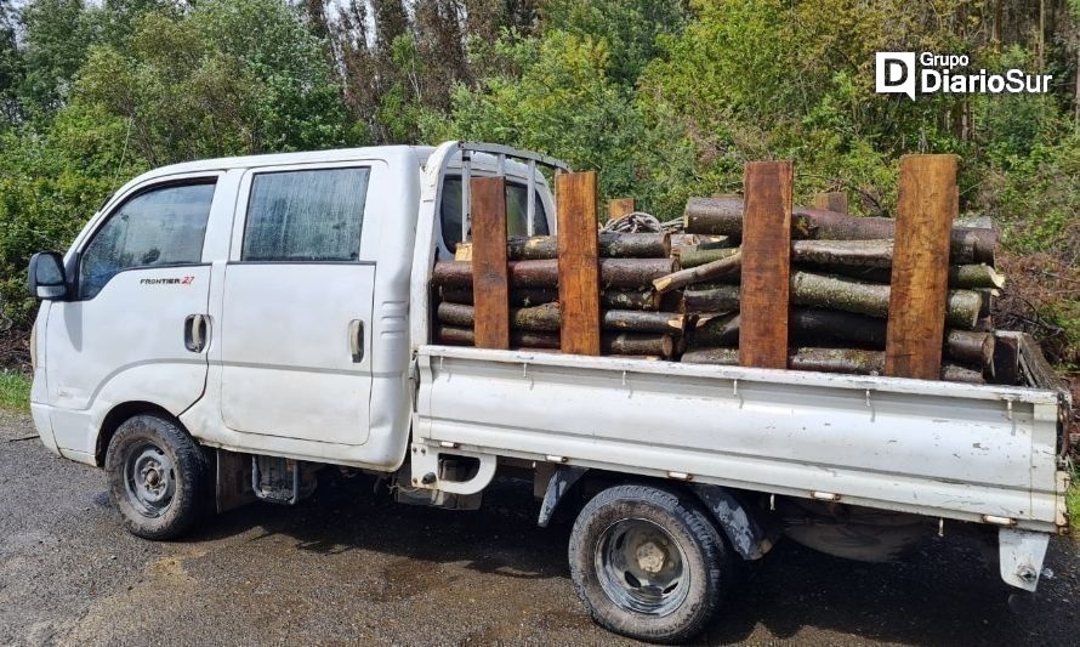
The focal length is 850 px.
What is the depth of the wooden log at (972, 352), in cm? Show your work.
Edges: (944, 350), (994, 350)
True span ≈ 19.8 cm
Span in the image = 994 − 944 = 50 px
Depth = focal length × true span / span in the image = 850 × 19.8 / 50 = 336.6 cm
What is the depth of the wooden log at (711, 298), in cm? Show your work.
Edges: (683, 299), (739, 298)
True span ≈ 25.1 cm
Span in the image = √((739 − 683)² + (299 − 298)²) = 56 px
Depth = focal length × true span / span in the image = 850 × 25.1 / 56 = 381.0 cm
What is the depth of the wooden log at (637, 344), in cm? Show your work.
Edges: (601, 344), (674, 347)
True span ≈ 34.3 cm
Span in the image = √((674 − 601)² + (347 − 344)²) = 73 px
Depth = focal length × true span / span in the image = 850 × 34.3 / 73 = 399.4 cm
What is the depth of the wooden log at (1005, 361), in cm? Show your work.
Edges: (1006, 331), (1006, 384)
True span ≈ 26.6 cm
Span in the image = 384 − 331 = 53 px
Depth = focal length × true span / span in the image = 850 × 26.6 / 53 = 426.6 cm
